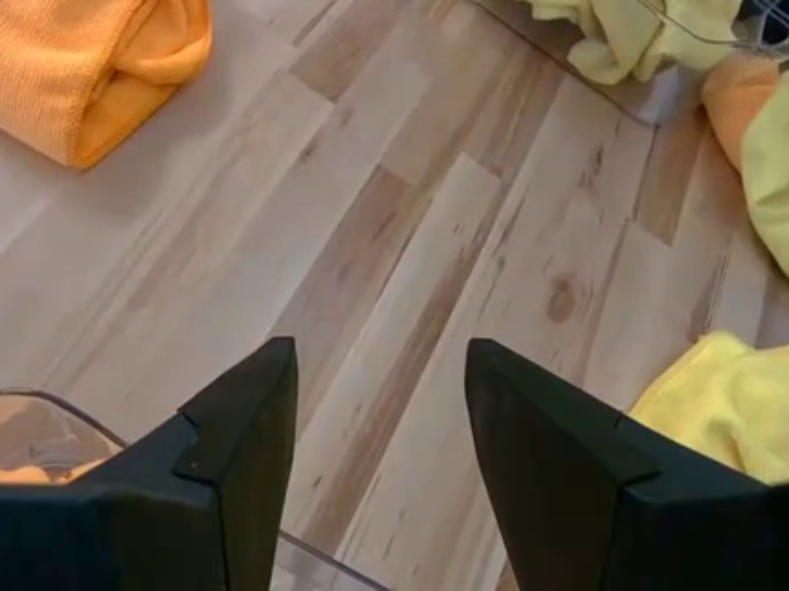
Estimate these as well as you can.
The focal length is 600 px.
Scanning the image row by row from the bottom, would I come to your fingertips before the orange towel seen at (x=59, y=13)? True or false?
True.
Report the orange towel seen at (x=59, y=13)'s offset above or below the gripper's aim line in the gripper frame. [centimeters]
up by 7.4
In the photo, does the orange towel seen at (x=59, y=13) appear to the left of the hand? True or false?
True.
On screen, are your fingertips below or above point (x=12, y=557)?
Above.
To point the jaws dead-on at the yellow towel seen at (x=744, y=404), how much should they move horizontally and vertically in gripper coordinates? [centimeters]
right by 23.6, down by 14.5
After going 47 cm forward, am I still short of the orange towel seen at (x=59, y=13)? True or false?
False.
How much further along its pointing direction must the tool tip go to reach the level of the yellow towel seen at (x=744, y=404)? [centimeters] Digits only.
21.0
